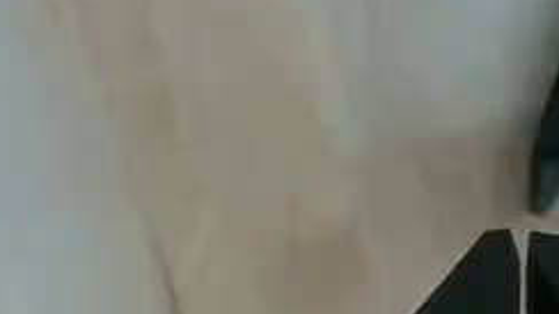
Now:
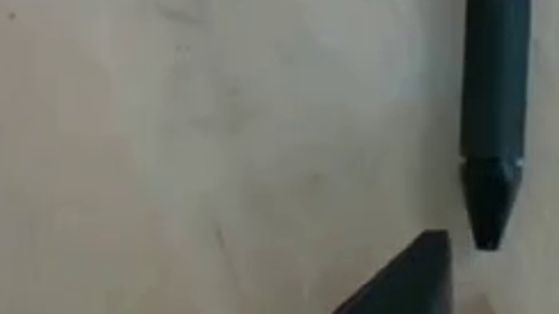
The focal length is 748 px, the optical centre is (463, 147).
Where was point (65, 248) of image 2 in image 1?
[227, 29]
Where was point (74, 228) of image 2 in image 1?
[235, 14]
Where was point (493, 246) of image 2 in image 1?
moved
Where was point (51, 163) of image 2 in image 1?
out of view
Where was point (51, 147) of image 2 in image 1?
out of view
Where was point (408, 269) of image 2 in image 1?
on the gripper
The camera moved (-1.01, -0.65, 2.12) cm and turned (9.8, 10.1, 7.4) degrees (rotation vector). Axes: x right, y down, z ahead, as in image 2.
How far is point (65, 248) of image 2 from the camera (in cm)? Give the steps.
In image 1: (227, 29)
Lens distortion: small
With the camera's turn undone = (227, 29) rotated by (-9.8, -10.1, -7.4) degrees = (69, 196)
Shift in y = 196 − 248 = -52 px
Pixels from centre = 196 − 147 = 49 px
Depth = (focal length × move down − pixels from centre × move ahead) / shift = (748 × (-0.65) − 49 × 2.12) / (-52) = (-486.2 − 103.88) / (-52) = -590.08 / (-52) = 11.3 cm
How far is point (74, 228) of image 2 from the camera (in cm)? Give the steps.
In image 1: (235, 14)
Lens distortion: small
With the camera's turn undone = (235, 14) rotated by (-9.8, -10.1, -7.4) degrees = (77, 179)
Shift in y = 179 − 228 = -49 px
Pixels from centre = 179 − 147 = 32 px
Depth = (focal length × move down − pixels from centre × move ahead) / shift = (748 × (-0.65) − 32 × 2.12) / (-49) = (-486.2 − 67.84) / (-49) = -554.04 / (-49) = 11.3 cm
